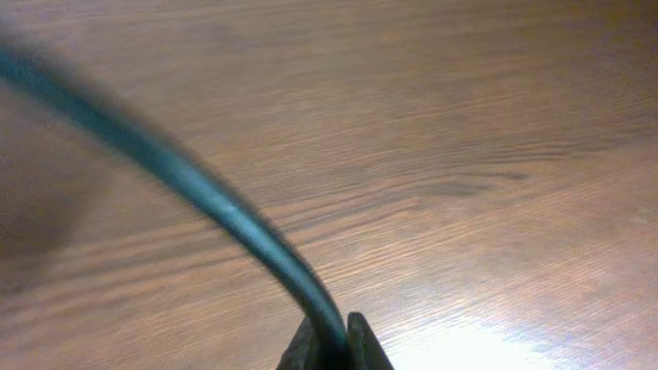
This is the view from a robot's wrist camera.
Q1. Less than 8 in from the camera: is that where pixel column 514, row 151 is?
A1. no

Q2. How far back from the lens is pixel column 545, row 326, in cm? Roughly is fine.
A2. 27 cm

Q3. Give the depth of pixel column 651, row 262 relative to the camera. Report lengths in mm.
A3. 313 mm

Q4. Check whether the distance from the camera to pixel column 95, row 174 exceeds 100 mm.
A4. yes

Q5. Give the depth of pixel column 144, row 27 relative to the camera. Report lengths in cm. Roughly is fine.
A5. 27 cm

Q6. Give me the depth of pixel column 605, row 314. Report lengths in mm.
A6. 288 mm

